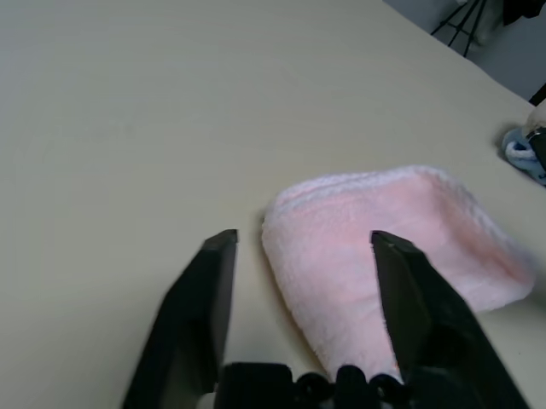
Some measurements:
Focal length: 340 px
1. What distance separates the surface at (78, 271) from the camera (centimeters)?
The depth is 21 cm.
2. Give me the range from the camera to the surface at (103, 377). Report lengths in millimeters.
Around 177 mm.
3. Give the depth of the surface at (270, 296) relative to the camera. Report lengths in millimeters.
I'd estimate 230 mm.
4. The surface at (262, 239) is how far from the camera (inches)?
About 10 in.
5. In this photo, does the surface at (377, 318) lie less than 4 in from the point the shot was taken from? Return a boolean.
False
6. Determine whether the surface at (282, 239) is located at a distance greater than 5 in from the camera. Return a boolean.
True
